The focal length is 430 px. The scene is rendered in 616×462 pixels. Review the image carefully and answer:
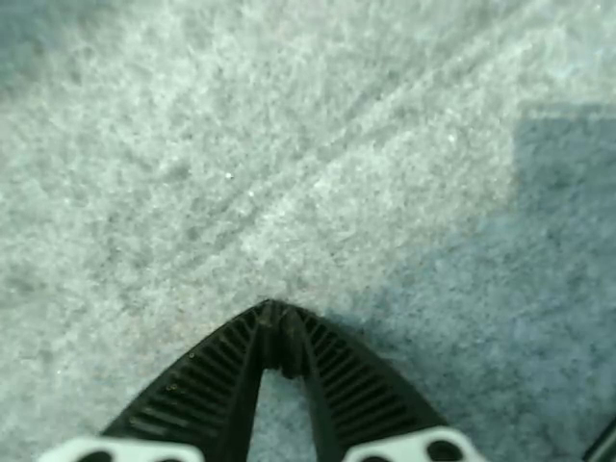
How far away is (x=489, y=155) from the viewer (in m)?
0.10

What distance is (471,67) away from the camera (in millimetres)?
95

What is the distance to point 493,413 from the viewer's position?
12.2 centimetres

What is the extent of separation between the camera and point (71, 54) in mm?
97

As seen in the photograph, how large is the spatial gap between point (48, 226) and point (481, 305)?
112mm

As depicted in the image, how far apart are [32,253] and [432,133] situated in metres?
0.10

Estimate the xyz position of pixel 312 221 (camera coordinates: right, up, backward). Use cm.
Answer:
(-0.2, 0.2, -10.7)

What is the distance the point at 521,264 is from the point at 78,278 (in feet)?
0.37

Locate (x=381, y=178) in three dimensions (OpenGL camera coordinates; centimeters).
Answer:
(1.5, 1.3, -10.3)

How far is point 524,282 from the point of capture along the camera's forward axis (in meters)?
0.11

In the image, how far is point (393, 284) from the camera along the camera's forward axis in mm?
111

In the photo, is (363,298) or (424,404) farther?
(363,298)

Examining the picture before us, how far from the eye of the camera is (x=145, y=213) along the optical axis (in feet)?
0.35

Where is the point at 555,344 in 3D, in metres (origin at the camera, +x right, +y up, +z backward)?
(0.062, -0.030, -0.115)

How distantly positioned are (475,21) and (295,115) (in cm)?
4.3

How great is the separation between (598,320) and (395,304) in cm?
5.3

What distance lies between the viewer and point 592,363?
0.381ft

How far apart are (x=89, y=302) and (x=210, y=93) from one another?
2.53 inches

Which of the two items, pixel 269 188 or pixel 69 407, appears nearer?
pixel 269 188

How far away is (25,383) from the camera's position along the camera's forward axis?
4.91 inches
